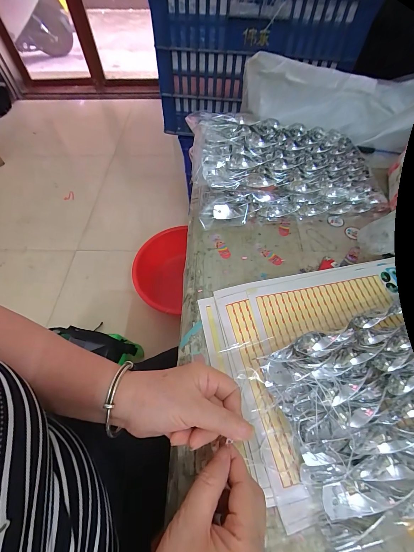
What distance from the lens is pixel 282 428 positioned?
10.02 inches

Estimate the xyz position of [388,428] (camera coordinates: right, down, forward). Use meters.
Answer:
(0.166, 0.139, 0.231)

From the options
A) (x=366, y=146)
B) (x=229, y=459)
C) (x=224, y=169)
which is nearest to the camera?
(x=229, y=459)

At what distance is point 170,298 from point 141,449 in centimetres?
82.4

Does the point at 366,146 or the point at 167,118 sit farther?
the point at 167,118

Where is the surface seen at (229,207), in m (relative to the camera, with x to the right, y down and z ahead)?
(0.036, -0.112, 0.414)

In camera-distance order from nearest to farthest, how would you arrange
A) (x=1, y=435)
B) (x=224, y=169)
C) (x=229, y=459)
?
(x=1, y=435)
(x=229, y=459)
(x=224, y=169)

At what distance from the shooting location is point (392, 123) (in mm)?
511

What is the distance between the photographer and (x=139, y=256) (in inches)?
43.83

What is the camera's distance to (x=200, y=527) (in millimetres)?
169

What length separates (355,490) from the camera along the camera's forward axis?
0.216 metres

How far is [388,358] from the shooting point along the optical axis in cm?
27.0

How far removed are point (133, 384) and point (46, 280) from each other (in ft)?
3.705

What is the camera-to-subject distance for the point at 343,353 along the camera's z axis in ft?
0.860

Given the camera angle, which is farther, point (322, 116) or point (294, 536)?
point (322, 116)

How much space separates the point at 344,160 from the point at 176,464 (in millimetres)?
519

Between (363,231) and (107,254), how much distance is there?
1.147m

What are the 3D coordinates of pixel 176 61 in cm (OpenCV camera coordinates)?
(-9.9, -71.2, 84.1)

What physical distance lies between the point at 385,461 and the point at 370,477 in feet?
0.063

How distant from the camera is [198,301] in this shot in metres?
0.345

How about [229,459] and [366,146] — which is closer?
[229,459]

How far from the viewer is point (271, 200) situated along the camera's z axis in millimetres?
408

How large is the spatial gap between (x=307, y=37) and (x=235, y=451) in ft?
3.498
